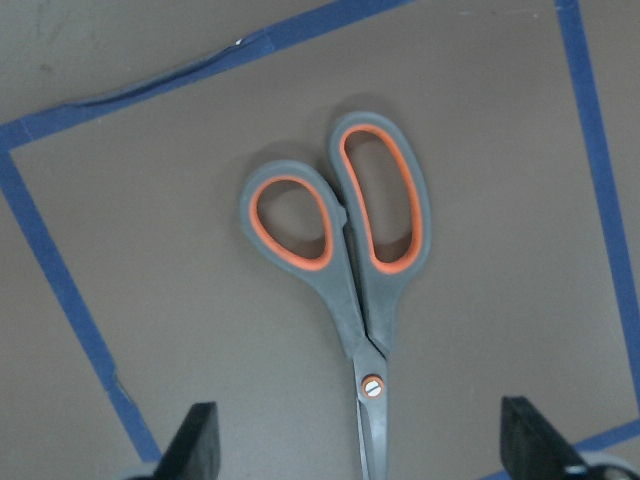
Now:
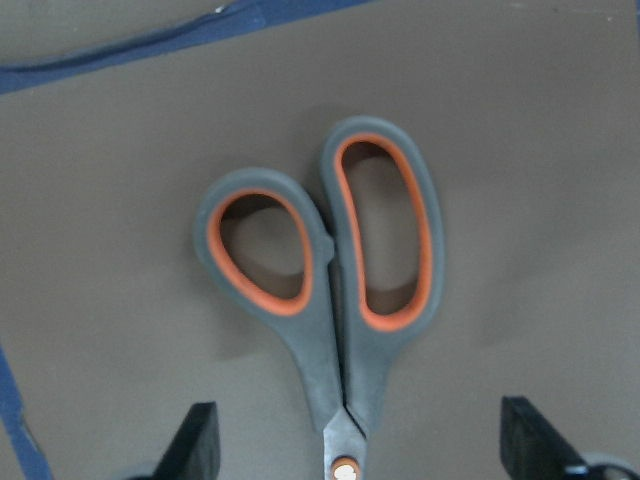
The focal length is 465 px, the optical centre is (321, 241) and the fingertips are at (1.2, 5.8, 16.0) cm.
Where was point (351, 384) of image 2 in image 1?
[370, 317]
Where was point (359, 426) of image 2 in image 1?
[379, 350]
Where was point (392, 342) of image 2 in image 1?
[398, 281]
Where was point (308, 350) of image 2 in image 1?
[335, 295]
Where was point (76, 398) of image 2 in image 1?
[157, 356]
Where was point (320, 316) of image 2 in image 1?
[341, 268]
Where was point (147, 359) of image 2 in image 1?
[209, 318]
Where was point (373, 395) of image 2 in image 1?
[388, 324]
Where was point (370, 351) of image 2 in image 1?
[382, 290]
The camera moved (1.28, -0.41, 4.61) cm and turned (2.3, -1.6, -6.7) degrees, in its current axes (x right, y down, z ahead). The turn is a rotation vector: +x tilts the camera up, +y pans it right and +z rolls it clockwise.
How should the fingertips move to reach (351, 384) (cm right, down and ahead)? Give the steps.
In image 1: (370, 317)
Lens distortion: small
With the camera's turn undone = (370, 317) rotated by (-2.3, 1.6, 6.7) degrees = (373, 343)
Parallax in y = 343 - 384 = -41 px
Pixels from centre = 343 - 241 = 102 px
Depth = (focal length * move down - pixels from centre * move ahead) / parallax = (465 * (-0.41) - 102 * 4.61) / (-41) = (-190.65 - 470.22) / (-41) = -660.87 / (-41) = 16.1 cm
Right of the camera = (x - centre x) * depth / focal length = (351 - 321) * 16.1 / 465 = 1.0 cm
Down from the camera = (y - centre y) * depth / focal length = (384 - 241) * 16.1 / 465 = 5.0 cm
From the fingertips = (right, down, depth) - fingertips = (1.0, 5.0, 16.1) - (1.2, 5.8, 16.0) = (-0.2, -0.8, 0.1) cm
Between the fingers? yes
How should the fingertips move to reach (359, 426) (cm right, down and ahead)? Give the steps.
In image 1: (379, 350)
Lens distortion: small
With the camera's turn undone = (379, 350) rotated by (-2.3, 1.6, 6.7) degrees = (378, 377)
Parallax in y = 377 - 426 = -49 px
Pixels from centre = 377 - 241 = 136 px
Depth = (focal length * move down - pixels from centre * move ahead) / parallax = (465 * (-0.41) - 136 * 4.61) / (-49) = (-190.65 - 626.96) / (-49) = -817.61 / (-49) = 16.7 cm
Right of the camera = (x - centre x) * depth / focal length = (359 - 321) * 16.7 / 465 = 1.4 cm
Down from the camera = (y - centre y) * depth / focal length = (426 - 241) * 16.7 / 465 = 6.6 cm
From the fingertips = (right, down, depth) - fingertips = (1.4, 6.6, 16.7) - (1.2, 5.8, 16.0) = (0.2, 0.8, 0.7) cm
Between the fingers? maybe
